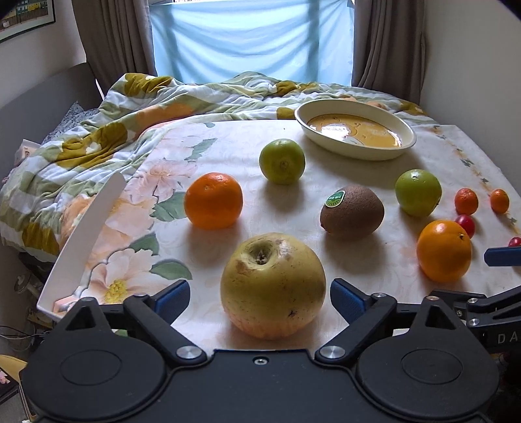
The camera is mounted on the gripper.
If the yellow apple stays put and the kiwi is nudged so they touch, which way is the kiwi nudged, right or left, as the camera sees it? -> left
Dragging a cursor across the photo from the left edge to the right edge, which would it pass first, the yellow apple or the kiwi? -> the yellow apple
With +z pointing forward from the camera, does the kiwi have the lesser z coordinate compared with the yellow apple? -> no
Suppose a depth sensor read the yellow apple as exactly as far away as the kiwi, and the reading for the kiwi was accurate. Was the reading for the yellow apple too low or too high? -> too high
